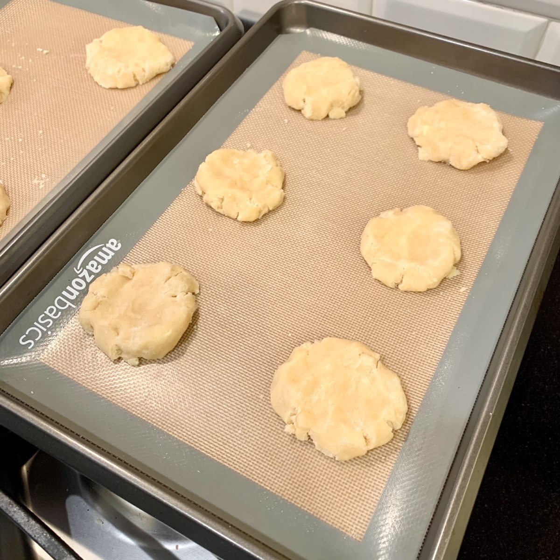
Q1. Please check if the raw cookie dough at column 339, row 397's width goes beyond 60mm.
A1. Yes.

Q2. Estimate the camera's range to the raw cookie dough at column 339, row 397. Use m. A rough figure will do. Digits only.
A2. 0.55

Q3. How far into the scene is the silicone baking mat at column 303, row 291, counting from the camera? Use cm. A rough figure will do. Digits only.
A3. 61

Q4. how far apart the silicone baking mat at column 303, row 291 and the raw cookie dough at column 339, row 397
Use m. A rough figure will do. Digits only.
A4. 0.10

